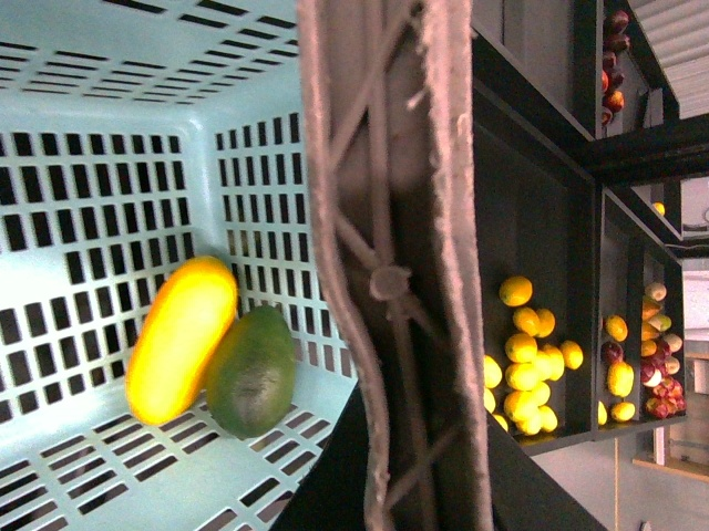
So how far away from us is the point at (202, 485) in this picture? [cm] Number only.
25.4
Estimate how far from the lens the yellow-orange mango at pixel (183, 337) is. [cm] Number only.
27.7
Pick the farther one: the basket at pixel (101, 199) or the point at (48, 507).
basket at pixel (101, 199)
